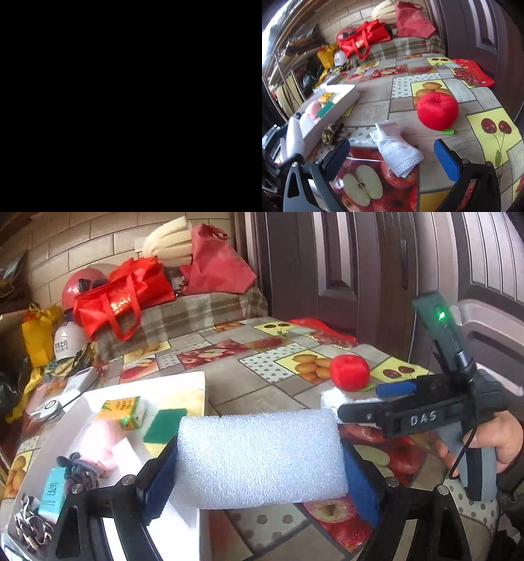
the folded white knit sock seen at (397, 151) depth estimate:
4.4 inches
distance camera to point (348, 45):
24.3 inches
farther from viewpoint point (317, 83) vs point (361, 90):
point (317, 83)
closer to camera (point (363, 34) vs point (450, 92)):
point (450, 92)
